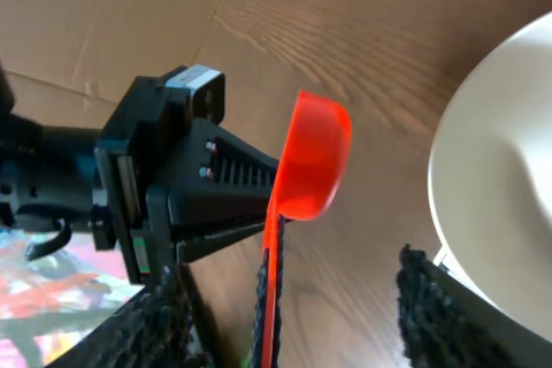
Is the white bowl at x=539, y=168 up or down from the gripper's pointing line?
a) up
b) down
b) down

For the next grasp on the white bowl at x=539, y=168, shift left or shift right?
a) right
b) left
a) right

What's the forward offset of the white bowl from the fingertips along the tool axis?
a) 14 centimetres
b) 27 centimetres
a) 14 centimetres

